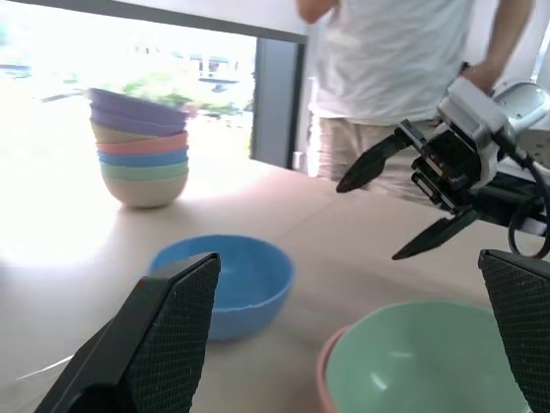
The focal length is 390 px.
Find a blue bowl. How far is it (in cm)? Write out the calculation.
Location: (173, 157)
Endpoints: (100, 160), (186, 155)
Size in pixels = √((186 - 100)² + (160 - 155)²) = 86 px
Actual size ≈ 12.8 cm
Distance from the camera = focal length × actual size / size in pixels = 390 × 12.8 / 86 = 58.0 cm
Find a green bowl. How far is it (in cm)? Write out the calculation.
Location: (130, 173)
Endpoints: (102, 172), (187, 171)
Size in pixels = √((187 - 102)² + (172 - 171)²) = 85 px
Actual size ≈ 12.6 cm
Distance from the camera = focal length × actual size / size in pixels = 390 × 12.6 / 85 = 57.8 cm
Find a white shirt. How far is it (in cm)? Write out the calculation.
Location: (392, 45)
Endpoints: (321, 44), (461, 64)
Size in pixels = √((461 - 321)² + (64 - 44)²) = 141 px
Actual size ≈ 34.9 cm
Distance from the camera = focal length × actual size / size in pixels = 390 × 34.9 / 141 = 96.5 cm
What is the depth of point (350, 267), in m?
0.479
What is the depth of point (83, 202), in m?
0.565
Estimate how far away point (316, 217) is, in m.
0.617
